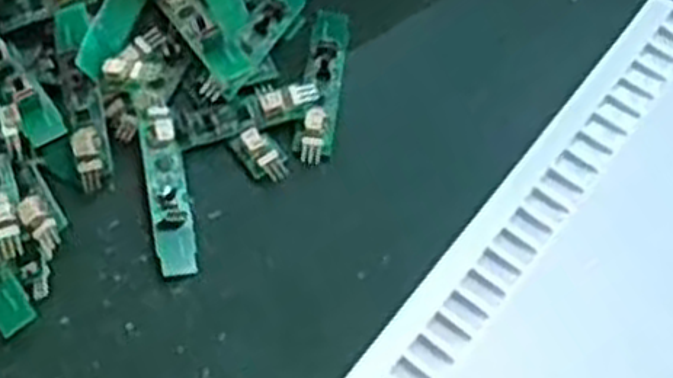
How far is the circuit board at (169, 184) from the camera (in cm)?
39.8
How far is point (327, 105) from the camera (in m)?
0.418
